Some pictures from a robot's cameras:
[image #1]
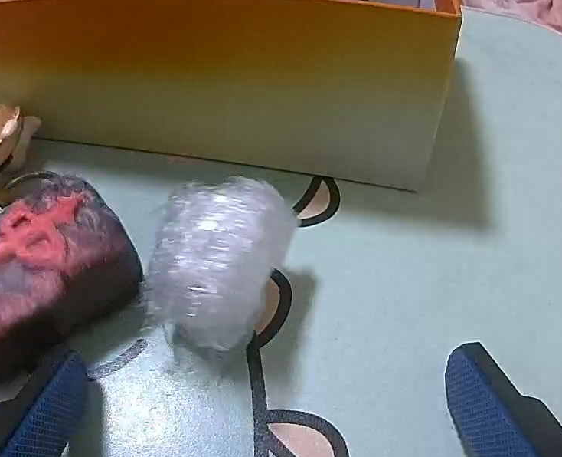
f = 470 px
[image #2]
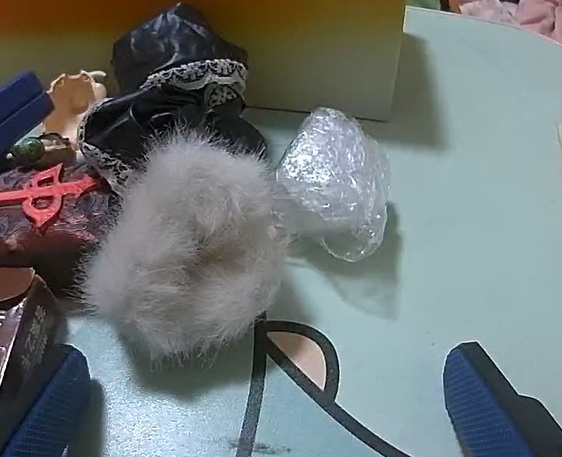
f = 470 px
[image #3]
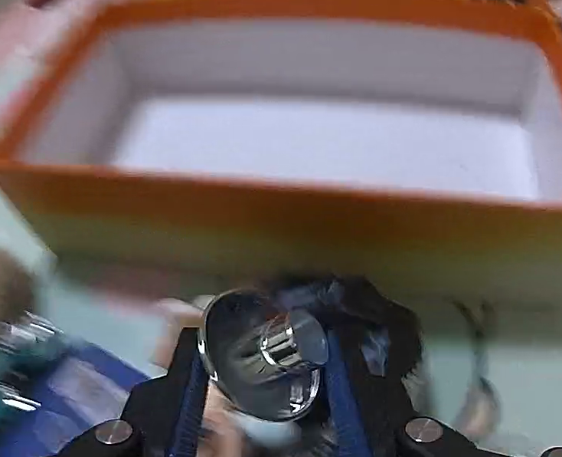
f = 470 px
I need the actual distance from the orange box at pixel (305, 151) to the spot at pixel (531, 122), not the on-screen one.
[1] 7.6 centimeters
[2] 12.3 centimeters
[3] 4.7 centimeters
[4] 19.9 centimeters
[2]
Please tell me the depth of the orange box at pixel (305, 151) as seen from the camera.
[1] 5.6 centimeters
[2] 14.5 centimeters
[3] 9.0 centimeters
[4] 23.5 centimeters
[4]
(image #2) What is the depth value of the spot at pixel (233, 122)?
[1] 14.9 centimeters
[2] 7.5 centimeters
[1]
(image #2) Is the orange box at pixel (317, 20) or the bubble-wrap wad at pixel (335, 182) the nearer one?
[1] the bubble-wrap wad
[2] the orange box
[1]
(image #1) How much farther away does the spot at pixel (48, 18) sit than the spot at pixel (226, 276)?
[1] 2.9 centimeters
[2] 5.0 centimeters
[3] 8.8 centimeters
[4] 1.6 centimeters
[1]
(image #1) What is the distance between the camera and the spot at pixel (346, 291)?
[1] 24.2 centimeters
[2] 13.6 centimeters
[2]
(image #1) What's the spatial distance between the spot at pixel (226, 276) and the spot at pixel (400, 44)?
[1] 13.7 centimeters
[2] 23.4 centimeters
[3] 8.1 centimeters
[3]
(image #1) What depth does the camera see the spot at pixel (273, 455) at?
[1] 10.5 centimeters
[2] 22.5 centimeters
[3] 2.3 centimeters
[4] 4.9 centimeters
[1]
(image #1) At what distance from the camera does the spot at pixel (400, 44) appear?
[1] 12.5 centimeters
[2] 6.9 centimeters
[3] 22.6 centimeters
[1]
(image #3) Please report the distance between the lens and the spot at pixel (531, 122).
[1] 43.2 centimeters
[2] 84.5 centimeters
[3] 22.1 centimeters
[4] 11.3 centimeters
[3]
